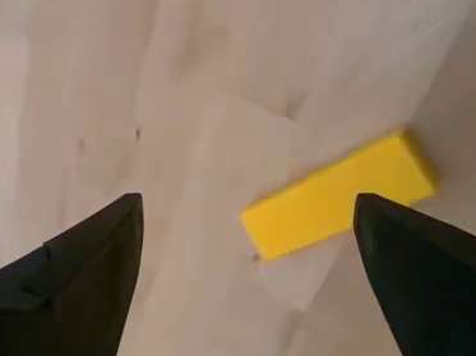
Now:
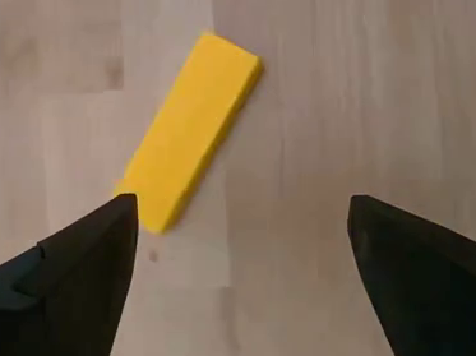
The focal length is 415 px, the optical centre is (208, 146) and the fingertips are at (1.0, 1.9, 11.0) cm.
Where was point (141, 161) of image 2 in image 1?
[273, 207]
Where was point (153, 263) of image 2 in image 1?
[255, 263]
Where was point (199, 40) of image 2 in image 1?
[383, 140]
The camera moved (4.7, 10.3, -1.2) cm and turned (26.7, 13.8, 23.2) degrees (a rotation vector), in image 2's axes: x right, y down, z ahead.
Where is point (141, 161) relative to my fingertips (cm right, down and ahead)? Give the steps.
Same point in image 1: (273, 207)
Lens distortion: small
Corrected for the turn = (273, 207) rotated by (-26.7, -13.8, -23.2) degrees = (242, 411)
Disparity in y = 411 - 161 = 250 px
Pixels from centre = 411 - 146 = 265 px
Depth = (focal length * move down - pixels from centre * move ahead) / disparity = (415 * 10.3 - 265 * (-1.2)) / 250 = (4274.5 - (-318)) / 250 = 4592.5 / 250 = 18.4 cm
Right of the camera = (x - centre x) * depth / focal length = (141 - 208) * 18.4 / 415 = -3.0 cm
Down from the camera = (y - centre y) * depth / focal length = (161 - 146) * 18.4 / 415 = 0.7 cm
From the fingertips = (right, down, depth) - fingertips = (-3.0, 0.7, 18.4) - (1.0, 1.9, 11.0) = (-4.0, -1.2, 7.4) cm
If I closed now, would that point be between the fingertips? no
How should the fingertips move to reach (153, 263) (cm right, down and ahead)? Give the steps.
Same point in image 1: (255, 263)
Lens distortion: small
Corrected for the turn = (255, 263) rotated by (-26.7, -13.8, -23.2) degrees = (255, 498)
Disparity in y = 498 - 263 = 235 px
Pixels from centre = 498 - 146 = 352 px
Depth = (focal length * move down - pixels from centre * move ahead) / disparity = (415 * 10.3 - 352 * (-1.2)) / 235 = (4274.5 - (-422.4)) / 235 = 4696.9 / 235 = 20.0 cm
Right of the camera = (x - centre x) * depth / focal length = (153 - 208) * 20.0 / 415 = -2.7 cm
Down from the camera = (y - centre y) * depth / focal length = (263 - 146) * 20.0 / 415 = 5.6 cm
From the fingertips = (right, down, depth) - fingertips = (-2.7, 5.6, 20.0) - (1.0, 1.9, 11.0) = (-3.7, 3.7, 9.0) cm
If I closed now, would that point be between the fingertips? no
